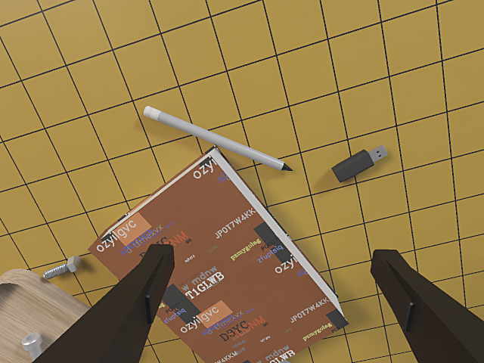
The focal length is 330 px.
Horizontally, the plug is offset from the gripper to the right.
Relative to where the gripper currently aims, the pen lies 4 cm left and 3 cm up.
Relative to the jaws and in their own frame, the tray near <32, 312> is 21 cm left, 14 cm down and 12 cm forward.
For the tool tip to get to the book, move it 3 cm left, 7 cm down and 9 cm forward.
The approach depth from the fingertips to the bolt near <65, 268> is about 12 cm.
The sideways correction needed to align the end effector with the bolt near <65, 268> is 17 cm left.
